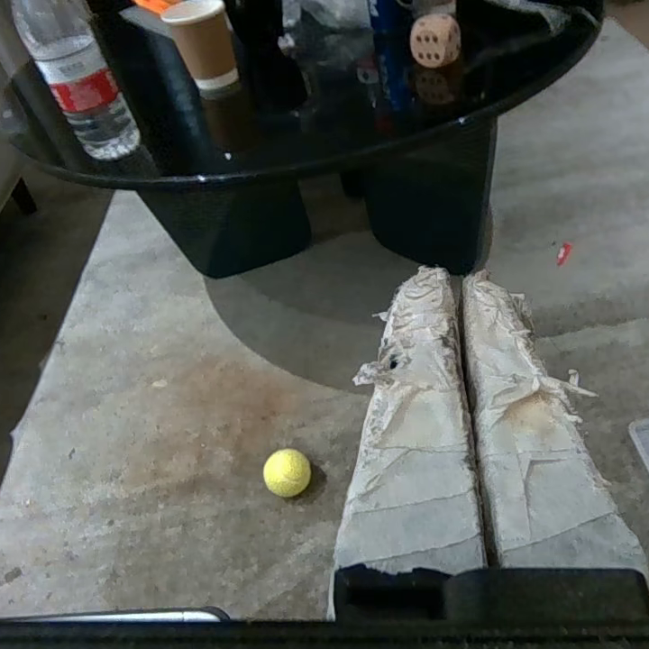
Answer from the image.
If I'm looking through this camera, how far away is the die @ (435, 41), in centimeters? 72.1 cm
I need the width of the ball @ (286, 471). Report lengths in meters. 0.069 m
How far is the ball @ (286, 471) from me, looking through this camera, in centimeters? 80.2 cm
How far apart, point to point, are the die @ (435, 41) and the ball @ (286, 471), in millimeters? 598 mm
